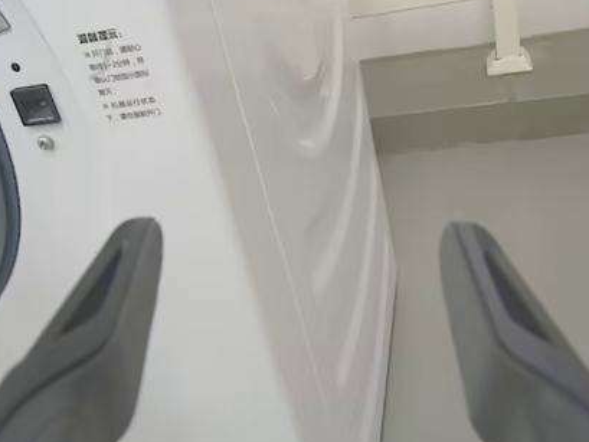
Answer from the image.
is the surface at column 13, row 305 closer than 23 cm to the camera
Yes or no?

No.

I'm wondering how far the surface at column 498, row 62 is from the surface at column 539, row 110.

12.6 cm.

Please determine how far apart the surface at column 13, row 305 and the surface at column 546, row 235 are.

71.4 cm.

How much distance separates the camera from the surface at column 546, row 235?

95.4 cm.

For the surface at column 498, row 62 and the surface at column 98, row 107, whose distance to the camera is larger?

The surface at column 498, row 62.

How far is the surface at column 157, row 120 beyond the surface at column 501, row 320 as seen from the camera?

25.4 cm.

